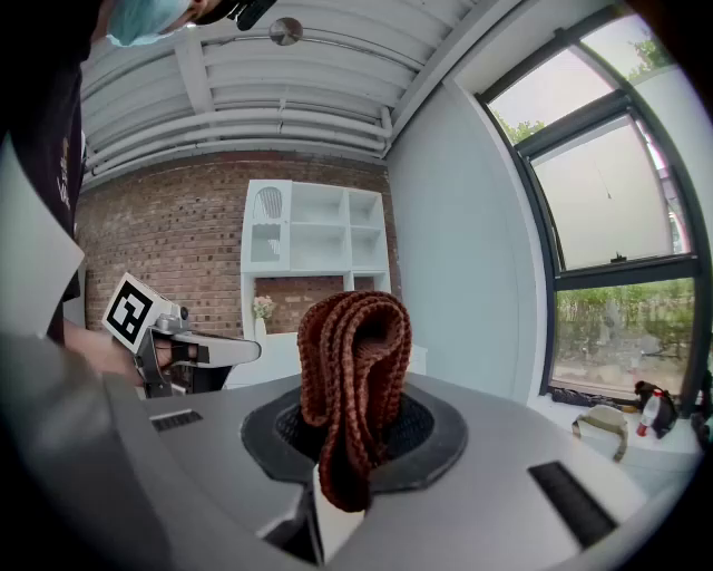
Tell me the distance from the camera to point (312, 194). [inches] Answer in a sentence.

Its depth is about 48.0 inches.

Camera-to-point (294, 327) range in inches? Tell me briefly.

About 50.6 inches from the camera.

How long would a straight line from point (312, 194) to point (213, 264) be in inches? Answer in a sentence.

I get 38.5 inches.

Along the viewing direction, how far away is point (201, 259) in inches? Answer in a sentence.

It's roughly 41.9 inches from the lens.

